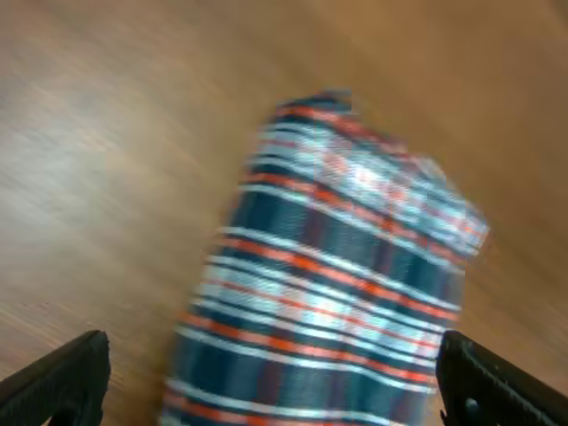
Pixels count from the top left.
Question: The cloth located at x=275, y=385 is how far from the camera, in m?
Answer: The cloth located at x=275, y=385 sits about 0.188 meters away.

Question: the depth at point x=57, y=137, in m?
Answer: 0.204 meters or so.

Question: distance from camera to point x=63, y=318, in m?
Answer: That's 0.194 meters.

